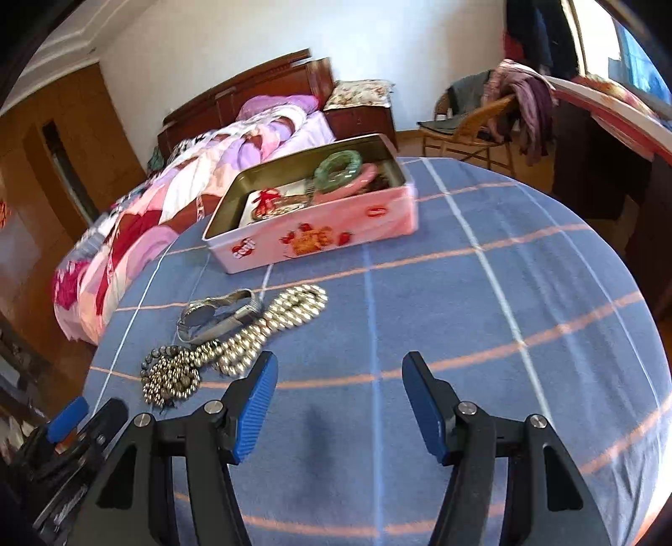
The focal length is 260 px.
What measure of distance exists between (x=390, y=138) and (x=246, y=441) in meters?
2.147

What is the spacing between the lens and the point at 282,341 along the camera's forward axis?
17.6cm

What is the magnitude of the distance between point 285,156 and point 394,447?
32.8 cm

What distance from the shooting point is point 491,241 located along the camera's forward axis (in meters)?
0.186

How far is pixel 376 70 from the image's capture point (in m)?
1.587

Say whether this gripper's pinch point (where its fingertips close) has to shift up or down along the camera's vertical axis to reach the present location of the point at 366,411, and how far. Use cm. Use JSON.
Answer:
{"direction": "down", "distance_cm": 3.1}

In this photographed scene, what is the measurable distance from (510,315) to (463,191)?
15.6 cm

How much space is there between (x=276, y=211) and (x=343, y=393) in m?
0.197

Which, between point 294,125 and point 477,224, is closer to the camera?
point 477,224

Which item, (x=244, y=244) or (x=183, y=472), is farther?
(x=244, y=244)

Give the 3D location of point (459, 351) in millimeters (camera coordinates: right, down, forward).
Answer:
(71, 37, 138)

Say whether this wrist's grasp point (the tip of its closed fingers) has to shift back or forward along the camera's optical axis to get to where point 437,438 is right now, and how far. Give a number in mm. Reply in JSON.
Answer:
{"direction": "back", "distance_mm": 61}

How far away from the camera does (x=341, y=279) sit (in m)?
0.203

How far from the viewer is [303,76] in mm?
1567

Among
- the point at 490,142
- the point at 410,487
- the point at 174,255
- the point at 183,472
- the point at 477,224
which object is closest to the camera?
the point at 410,487

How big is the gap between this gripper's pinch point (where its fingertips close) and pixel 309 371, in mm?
36

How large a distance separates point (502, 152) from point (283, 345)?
1.490 metres

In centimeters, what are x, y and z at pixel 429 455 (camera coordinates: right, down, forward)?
(4.5, 8.3, 10.3)

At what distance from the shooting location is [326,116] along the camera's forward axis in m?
1.690

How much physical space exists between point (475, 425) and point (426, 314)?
0.334 ft

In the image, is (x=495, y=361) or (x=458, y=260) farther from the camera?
(x=458, y=260)

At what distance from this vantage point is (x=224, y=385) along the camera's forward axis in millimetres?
161

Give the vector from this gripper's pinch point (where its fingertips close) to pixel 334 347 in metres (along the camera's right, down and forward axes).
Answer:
(-0.004, 0.001, 0.034)

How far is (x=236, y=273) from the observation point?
0.247m

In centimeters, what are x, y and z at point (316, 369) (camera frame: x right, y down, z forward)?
(-1.4, 5.0, 15.6)

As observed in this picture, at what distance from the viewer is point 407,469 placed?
0.102 meters

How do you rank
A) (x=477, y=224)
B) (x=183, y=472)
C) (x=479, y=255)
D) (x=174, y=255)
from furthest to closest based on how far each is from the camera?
1. (x=174, y=255)
2. (x=477, y=224)
3. (x=479, y=255)
4. (x=183, y=472)
